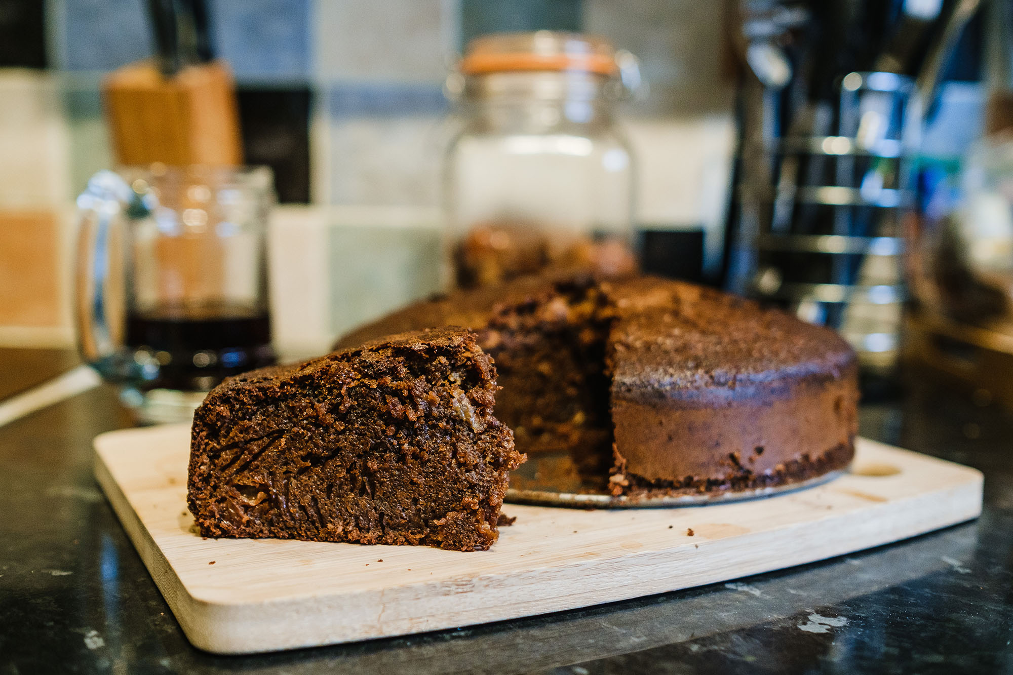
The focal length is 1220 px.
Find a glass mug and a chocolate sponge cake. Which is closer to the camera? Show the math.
Glass mug: pixel (173, 282), depth ≈ 67.2 cm
Chocolate sponge cake: pixel (655, 383), depth ≈ 53.9 cm
Depths: 53.9 < 67.2
Closer: chocolate sponge cake
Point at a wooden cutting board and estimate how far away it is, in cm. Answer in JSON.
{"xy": [514, 564], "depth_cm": 47.4}
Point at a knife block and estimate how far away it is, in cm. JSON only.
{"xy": [173, 116], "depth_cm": 77.6}
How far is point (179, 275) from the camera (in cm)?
67.2
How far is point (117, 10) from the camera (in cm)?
83.8
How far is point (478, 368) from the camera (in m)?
0.500
